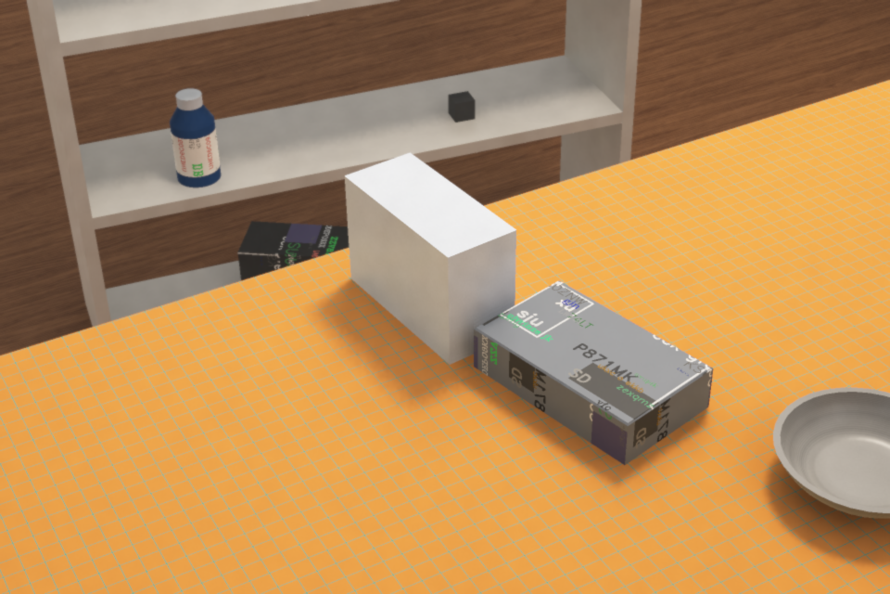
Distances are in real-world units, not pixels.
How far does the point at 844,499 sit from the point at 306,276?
29.4 centimetres

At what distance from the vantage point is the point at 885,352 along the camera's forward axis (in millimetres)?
685

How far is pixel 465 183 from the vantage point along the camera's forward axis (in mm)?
2194

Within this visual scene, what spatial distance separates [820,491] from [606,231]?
0.23m

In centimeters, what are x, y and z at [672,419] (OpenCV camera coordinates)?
(10.0, 5.4, 63.3)

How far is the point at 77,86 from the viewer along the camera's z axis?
8.113 feet

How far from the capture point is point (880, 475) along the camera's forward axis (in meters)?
0.61

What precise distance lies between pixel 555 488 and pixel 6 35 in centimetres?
227.3

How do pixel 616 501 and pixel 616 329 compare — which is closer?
pixel 616 501

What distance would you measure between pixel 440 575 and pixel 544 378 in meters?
0.11

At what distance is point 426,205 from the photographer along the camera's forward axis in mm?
682

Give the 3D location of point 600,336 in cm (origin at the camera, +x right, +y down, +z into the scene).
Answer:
(7.1, 1.8, 65.8)

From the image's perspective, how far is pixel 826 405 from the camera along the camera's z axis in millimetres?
632

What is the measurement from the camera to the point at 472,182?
2.20 metres

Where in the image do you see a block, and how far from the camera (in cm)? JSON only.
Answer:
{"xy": [429, 252], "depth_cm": 65.9}

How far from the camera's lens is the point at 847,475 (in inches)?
23.99

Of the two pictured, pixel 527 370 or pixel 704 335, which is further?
pixel 704 335
